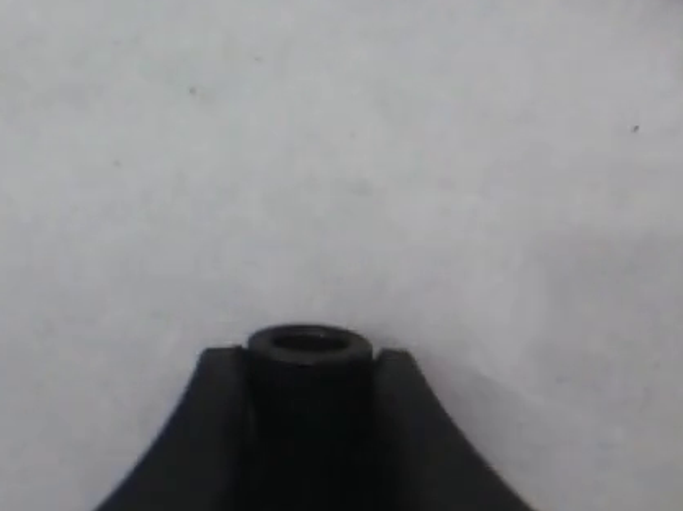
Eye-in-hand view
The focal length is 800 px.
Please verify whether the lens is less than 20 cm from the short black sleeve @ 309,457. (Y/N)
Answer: Y.
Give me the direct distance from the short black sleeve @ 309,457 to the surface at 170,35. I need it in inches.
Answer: 3.1
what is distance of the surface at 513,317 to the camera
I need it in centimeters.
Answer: 13.5
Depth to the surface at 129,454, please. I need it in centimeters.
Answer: 14.7
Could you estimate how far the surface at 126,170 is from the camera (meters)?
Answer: 0.145
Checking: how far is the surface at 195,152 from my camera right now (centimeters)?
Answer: 14.2
